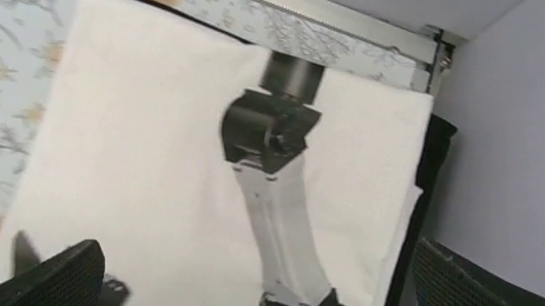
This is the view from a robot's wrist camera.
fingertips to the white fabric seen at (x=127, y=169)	0.213 m
